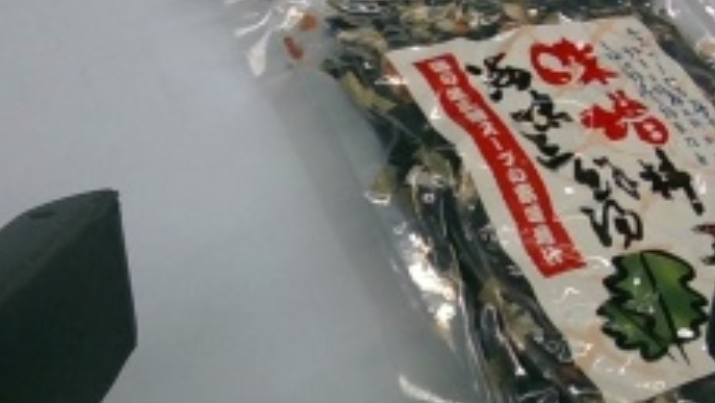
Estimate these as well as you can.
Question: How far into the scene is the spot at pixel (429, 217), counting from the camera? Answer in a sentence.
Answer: I'd estimate 165 mm.

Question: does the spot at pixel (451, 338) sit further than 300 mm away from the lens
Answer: No.

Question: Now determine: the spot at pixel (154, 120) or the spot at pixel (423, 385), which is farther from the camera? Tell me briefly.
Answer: The spot at pixel (154, 120), by depth.

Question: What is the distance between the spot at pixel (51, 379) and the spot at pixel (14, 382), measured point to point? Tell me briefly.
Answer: Estimated: 7 mm.

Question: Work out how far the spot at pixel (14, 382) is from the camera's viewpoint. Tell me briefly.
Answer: About 69 mm.

